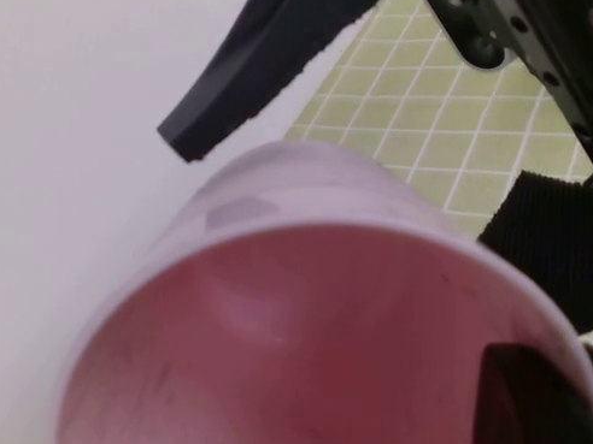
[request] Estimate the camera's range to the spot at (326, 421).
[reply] 17cm.
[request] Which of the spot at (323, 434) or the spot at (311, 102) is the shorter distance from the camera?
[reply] The spot at (323, 434).
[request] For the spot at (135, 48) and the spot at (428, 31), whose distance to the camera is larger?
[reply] The spot at (428, 31).
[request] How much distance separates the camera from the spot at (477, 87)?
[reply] 73cm.
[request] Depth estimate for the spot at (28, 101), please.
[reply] 46cm.
